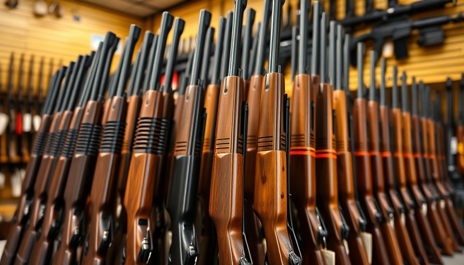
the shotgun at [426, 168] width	6.4 centimeters
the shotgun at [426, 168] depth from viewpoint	220.0 centimeters
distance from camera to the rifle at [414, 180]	199.0 centimeters
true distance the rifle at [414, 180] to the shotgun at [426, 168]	26.3 centimeters
